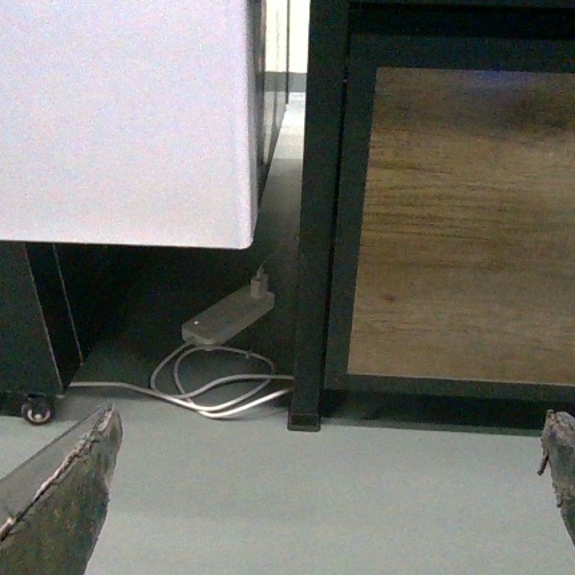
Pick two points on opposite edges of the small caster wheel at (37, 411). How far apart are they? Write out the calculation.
Physical size ≈ 5.4 cm
Endpoints: (20, 411), (54, 411)
Apparent size = 54 - 20 = 34 px
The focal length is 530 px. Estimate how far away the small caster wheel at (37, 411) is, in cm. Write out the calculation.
Distance from the camera = focal length × physical size / apparent size = 530 × 5.4 / 34 = 84.2 cm
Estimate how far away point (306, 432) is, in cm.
86.1
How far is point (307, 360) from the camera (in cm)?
80.3
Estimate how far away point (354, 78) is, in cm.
58.2
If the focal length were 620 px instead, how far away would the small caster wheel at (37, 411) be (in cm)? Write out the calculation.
Distance from the camera = focal length × physical size / apparent size = 620 × 5.4 / 34 = 98.5 cm
